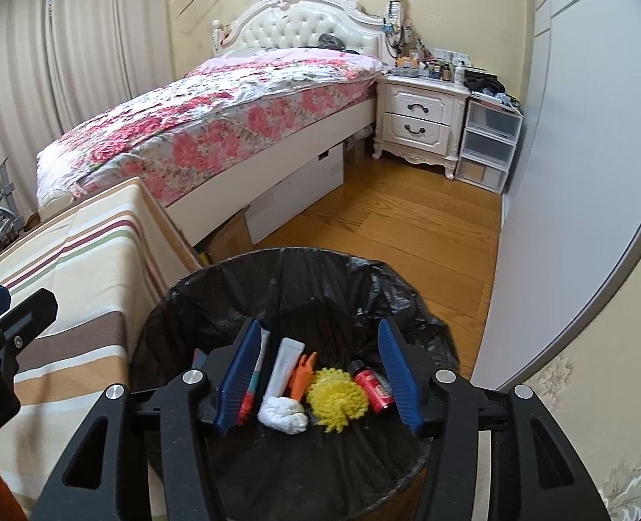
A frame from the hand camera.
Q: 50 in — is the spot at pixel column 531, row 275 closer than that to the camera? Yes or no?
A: Yes
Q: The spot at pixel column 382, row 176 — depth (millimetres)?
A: That's 1495 mm.
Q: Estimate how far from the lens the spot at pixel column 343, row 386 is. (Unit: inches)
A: Close to 9.0 in.
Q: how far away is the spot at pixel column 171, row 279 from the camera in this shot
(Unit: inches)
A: 13.4 in.
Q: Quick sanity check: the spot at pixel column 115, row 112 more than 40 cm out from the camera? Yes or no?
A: Yes
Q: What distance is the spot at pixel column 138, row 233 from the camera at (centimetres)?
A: Looks like 23.9 cm.
